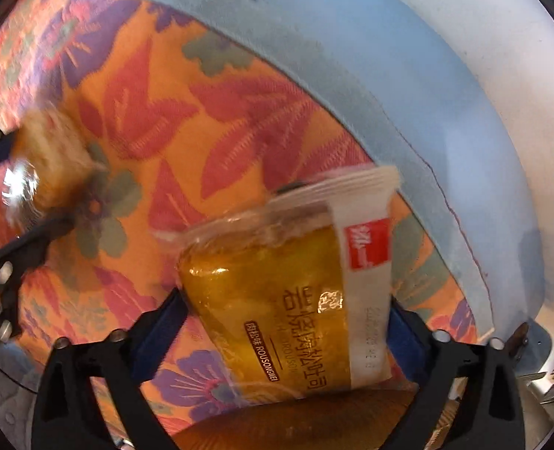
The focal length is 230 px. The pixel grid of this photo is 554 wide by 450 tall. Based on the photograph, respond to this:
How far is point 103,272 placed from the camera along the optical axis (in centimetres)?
8.6

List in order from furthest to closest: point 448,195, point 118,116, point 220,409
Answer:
point 220,409 → point 448,195 → point 118,116

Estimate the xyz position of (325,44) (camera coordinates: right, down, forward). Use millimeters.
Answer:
(17, -64, 62)

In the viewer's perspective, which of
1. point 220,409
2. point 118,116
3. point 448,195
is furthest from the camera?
point 220,409

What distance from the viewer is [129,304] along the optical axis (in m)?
0.090

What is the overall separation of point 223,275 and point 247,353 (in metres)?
0.040

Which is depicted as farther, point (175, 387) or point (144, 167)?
point (175, 387)

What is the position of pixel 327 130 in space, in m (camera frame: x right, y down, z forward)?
(0.017, -0.032, 0.072)

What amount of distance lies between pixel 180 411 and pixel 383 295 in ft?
0.523

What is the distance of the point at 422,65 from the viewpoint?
0.244 ft

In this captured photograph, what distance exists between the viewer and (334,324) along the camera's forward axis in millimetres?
81

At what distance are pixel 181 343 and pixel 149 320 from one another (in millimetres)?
33

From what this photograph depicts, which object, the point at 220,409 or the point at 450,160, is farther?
the point at 220,409

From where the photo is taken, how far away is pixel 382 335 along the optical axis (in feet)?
0.278

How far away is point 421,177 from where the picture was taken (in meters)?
0.078

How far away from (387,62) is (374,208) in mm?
70

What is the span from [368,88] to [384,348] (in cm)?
11.3

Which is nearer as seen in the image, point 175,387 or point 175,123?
point 175,123

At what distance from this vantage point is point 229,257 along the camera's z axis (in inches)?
2.90

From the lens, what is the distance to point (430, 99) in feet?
0.259

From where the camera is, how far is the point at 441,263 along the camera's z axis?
3.64 inches

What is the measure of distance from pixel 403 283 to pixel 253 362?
0.078 meters

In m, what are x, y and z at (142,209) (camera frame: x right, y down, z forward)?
(-0.054, -0.006, 0.080)
